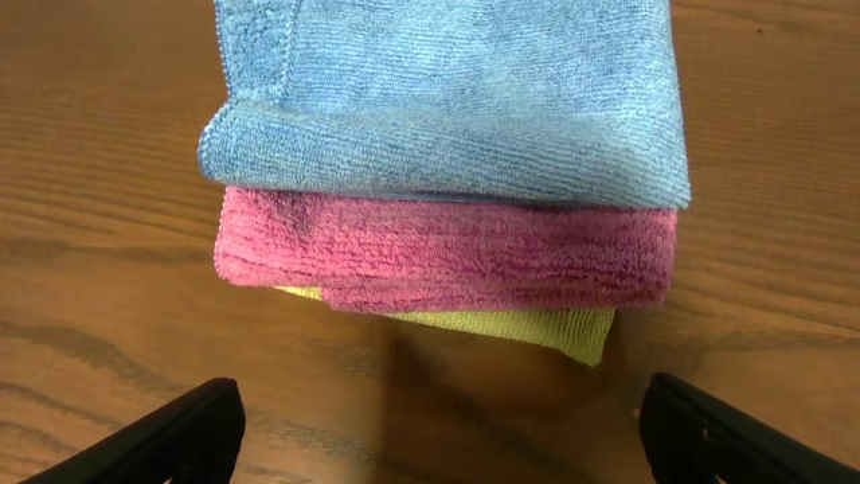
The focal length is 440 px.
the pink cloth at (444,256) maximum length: 152 mm
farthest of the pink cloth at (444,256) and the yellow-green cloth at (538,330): The yellow-green cloth
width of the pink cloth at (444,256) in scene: 39 mm
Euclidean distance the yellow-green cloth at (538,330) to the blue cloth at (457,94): 91 mm
